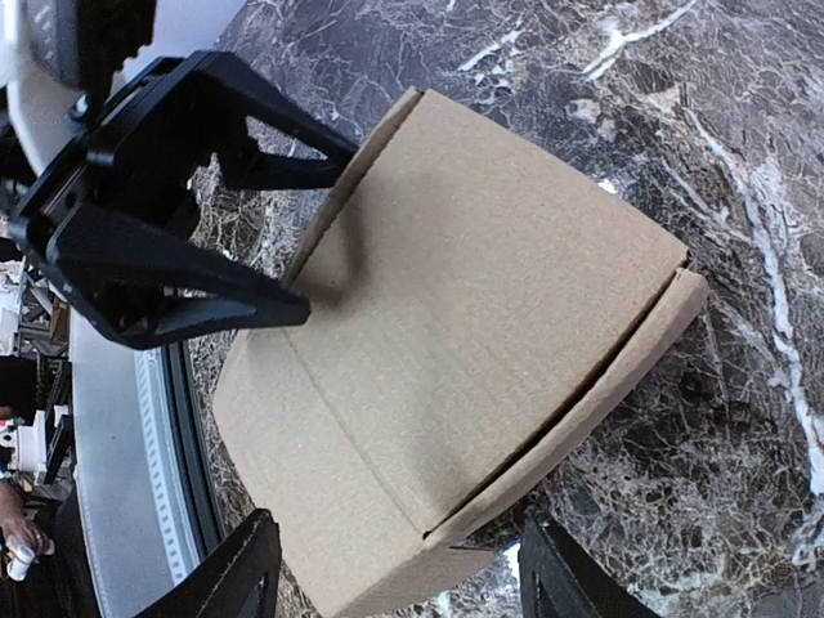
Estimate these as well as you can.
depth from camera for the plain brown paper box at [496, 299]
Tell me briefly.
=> About 113 mm from the camera.
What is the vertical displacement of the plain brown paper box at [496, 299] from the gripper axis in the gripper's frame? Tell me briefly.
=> 41 mm up.
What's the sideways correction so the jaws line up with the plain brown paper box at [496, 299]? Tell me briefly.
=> I'd say 25 mm right.
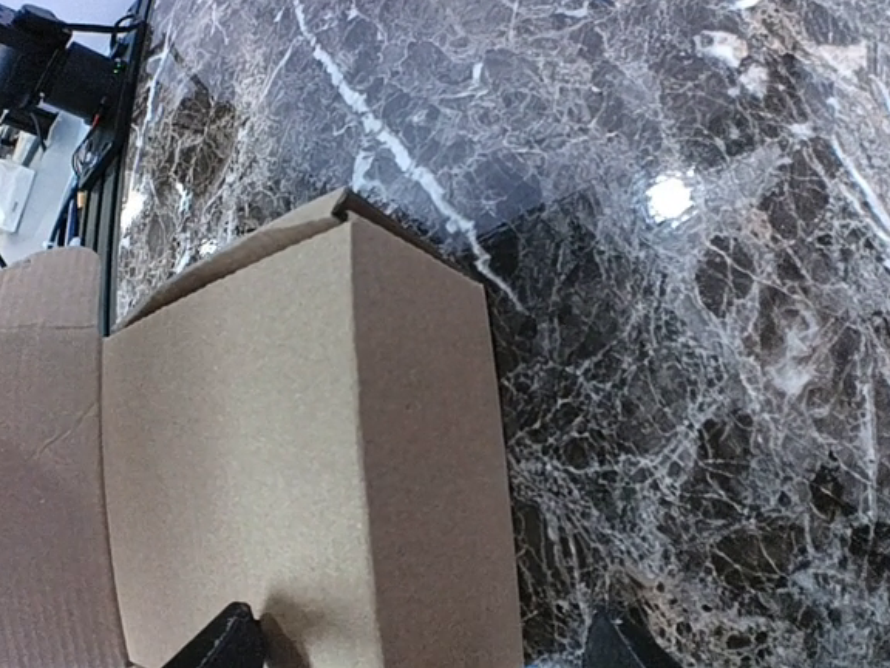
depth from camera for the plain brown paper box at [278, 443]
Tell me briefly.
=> About 99 mm from the camera.
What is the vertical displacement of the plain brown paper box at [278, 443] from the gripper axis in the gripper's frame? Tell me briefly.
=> 31 mm up.
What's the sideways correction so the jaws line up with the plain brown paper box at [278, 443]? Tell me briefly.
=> I'd say 29 mm left.
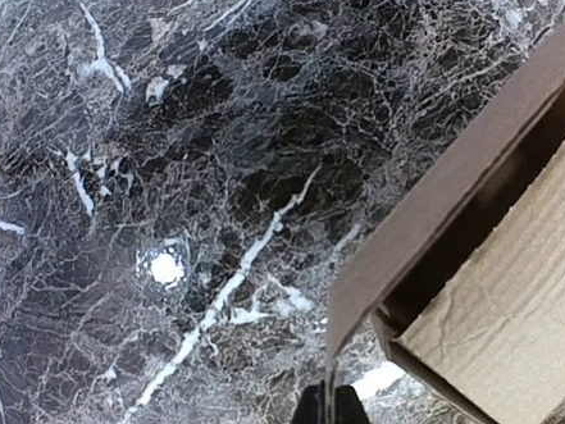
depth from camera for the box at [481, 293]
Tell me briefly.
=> About 118 mm from the camera.
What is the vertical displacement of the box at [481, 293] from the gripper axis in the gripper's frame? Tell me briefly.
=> 7 mm up.
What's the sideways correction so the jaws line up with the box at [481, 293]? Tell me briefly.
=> I'd say 43 mm right.
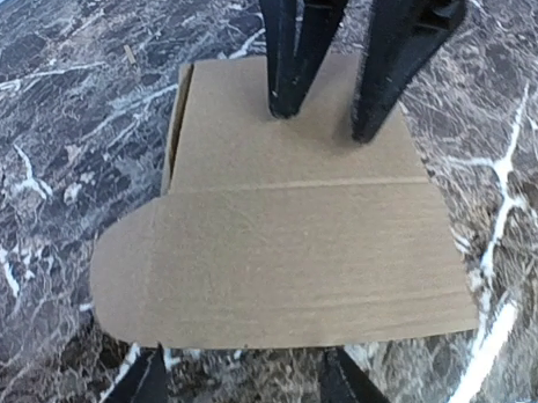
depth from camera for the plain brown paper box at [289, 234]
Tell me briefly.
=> About 133 mm from the camera.
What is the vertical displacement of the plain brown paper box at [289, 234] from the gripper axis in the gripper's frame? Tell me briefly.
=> 9 mm up.
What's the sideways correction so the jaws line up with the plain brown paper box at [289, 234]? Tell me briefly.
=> I'd say 15 mm right.
